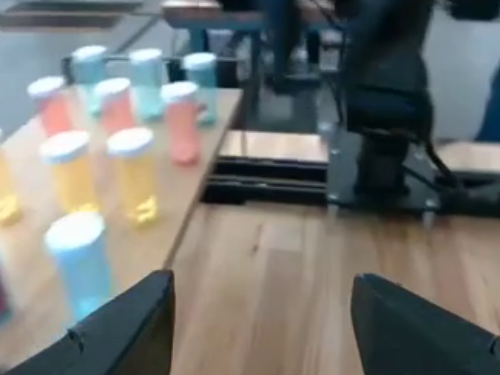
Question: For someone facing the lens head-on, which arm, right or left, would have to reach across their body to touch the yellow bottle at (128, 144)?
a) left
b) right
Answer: a) left

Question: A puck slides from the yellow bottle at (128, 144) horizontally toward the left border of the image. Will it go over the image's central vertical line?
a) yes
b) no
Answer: b) no

